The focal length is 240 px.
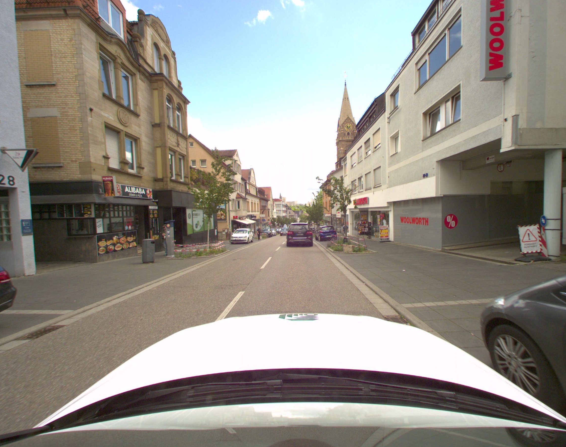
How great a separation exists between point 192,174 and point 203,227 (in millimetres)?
5008

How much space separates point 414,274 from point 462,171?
286 inches

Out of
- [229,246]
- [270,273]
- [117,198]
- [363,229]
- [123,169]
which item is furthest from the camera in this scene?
[363,229]

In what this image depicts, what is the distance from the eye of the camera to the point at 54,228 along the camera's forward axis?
1100cm

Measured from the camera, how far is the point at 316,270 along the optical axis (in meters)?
7.90

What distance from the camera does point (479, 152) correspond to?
909cm

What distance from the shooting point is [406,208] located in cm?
1427

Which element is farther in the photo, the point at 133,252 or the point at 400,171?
the point at 400,171

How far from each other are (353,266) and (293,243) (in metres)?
9.00

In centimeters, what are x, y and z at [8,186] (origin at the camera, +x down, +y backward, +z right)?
(-111, -785, -842)

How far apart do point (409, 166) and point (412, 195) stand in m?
1.71

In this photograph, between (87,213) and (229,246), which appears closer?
(87,213)

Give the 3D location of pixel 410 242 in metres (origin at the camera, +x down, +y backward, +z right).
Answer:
(1.14, -14.00, 7.68)

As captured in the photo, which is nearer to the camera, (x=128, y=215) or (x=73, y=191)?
(x=73, y=191)

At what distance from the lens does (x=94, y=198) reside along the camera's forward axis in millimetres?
10920

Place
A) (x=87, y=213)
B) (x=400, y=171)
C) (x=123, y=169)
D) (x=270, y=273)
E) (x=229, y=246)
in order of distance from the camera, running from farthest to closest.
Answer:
(x=229, y=246), (x=400, y=171), (x=123, y=169), (x=87, y=213), (x=270, y=273)

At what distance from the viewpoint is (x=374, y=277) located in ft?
21.4

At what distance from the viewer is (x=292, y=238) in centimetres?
1640

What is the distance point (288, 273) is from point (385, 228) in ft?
39.5

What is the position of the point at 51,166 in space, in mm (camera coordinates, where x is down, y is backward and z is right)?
(-2437, -10875, -9933)

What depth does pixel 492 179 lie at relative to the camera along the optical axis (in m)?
10.6

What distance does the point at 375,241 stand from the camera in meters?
17.9

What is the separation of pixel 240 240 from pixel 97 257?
12.6 m
